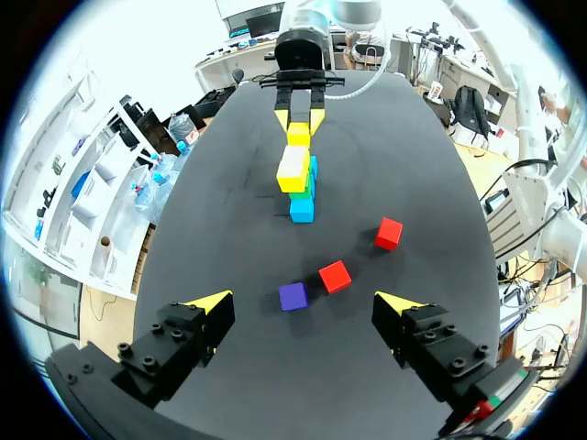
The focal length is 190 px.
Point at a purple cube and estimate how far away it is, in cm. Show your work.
Pixel: (292, 296)
Edge pixels: (290, 284), (296, 309)
Apparent span = √((296 − 290)² + (309 − 284)²) = 26 px
Actual span ≈ 3.0 cm
Distance = focal length × actual span / apparent span = 190 × 3.0 / 26 = 21.9 cm
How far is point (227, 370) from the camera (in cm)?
20.4
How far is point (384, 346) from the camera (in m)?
0.196
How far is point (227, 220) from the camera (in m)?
0.321
